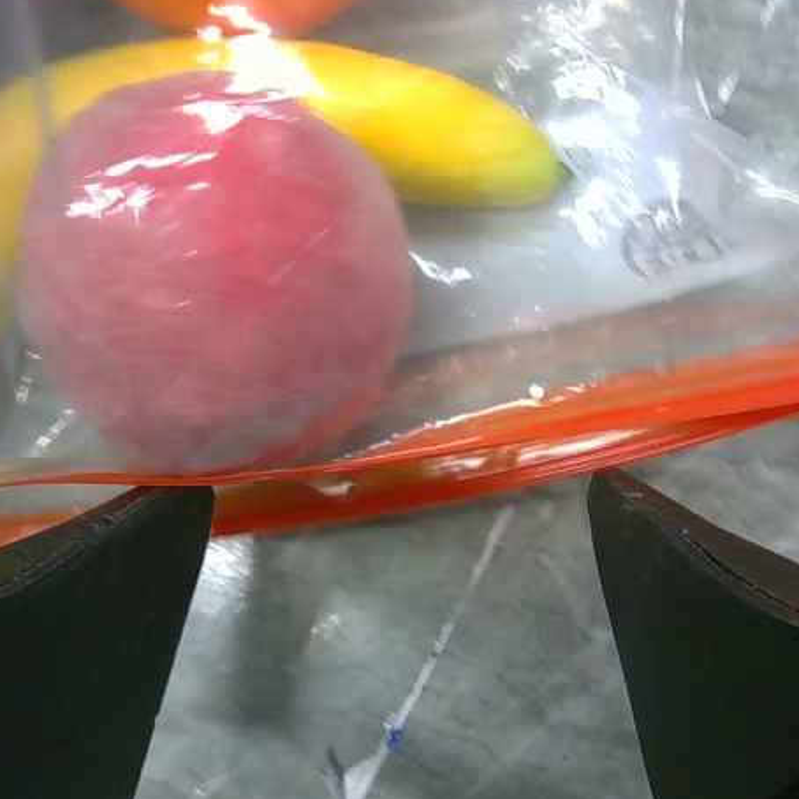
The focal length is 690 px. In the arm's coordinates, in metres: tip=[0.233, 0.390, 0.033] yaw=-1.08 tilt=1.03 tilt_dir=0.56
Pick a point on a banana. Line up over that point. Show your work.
Banana: at (449, 145)
Spot straight below the gripper: (407, 485)
Offset right in the image ≈ 0.012 m
Offset up in the image ≈ 0.075 m
Image right, in the arm's axes = (cos(yaw), sin(yaw)) = (cos(-1.08), sin(-1.08)) = (0.471, -0.882)
Image up, in the arm's axes = (-sin(yaw), cos(yaw)) = (0.882, 0.471)
Move = offset right * image right + offset up * image up = 0.012 * (0.471, -0.882) + 0.075 * (0.882, 0.471) = (0.072, 0.025) m
Target = tip + move = (0.233, 0.390) + (0.072, 0.025) = (0.305, 0.415) m
Length of the move = sqrt(0.072^2 + 0.025^2) = 0.076 m
Lined up before moving (within 0.02 m)? 0.076 >= 0.02, so no
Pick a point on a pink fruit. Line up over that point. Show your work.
Pink fruit: at (219, 261)
Spot straight below the gripper: (407, 485)
Offset right in the image ≈ -0.025 m
Offset up in the image ≈ 0.037 m
Image right, in the arm's axes = (cos(yaw), sin(yaw)) = (cos(-1.08), sin(-1.08)) = (0.471, -0.882)
Image up, in the arm's axes = (-sin(yaw), cos(yaw)) = (0.882, 0.471)
Move = offset right * image right + offset up * image up = -0.025 * (0.471, -0.882) + 0.037 * (0.882, 0.471) = (0.021, 0.039) m
Target = tip + move = (0.233, 0.390) + (0.021, 0.039) = (0.254, 0.429) m
Length of the move = sqrt(0.021^2 + 0.039^2) = 0.044 m
Lined up before moving (within 0.02 m)? 0.044 >= 0.02, so no
